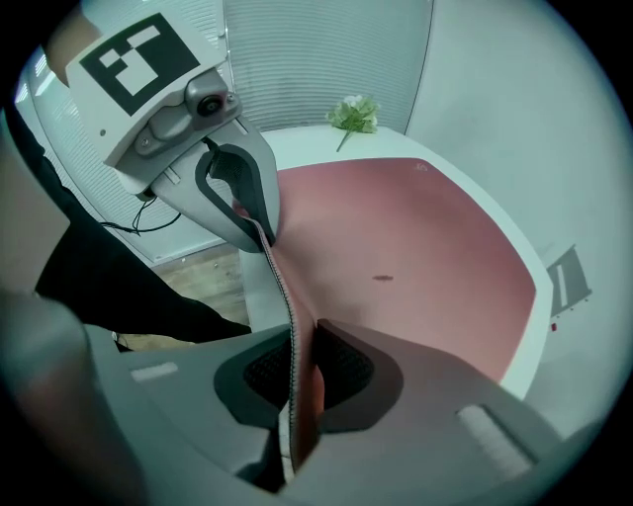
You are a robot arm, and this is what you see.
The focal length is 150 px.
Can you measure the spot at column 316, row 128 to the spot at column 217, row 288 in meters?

about 1.011 m

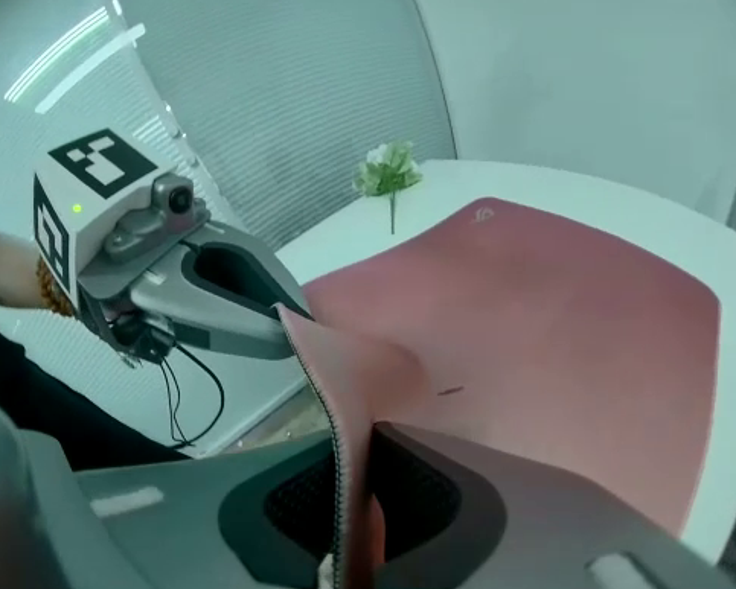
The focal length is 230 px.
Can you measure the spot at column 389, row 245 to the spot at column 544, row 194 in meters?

about 0.309 m

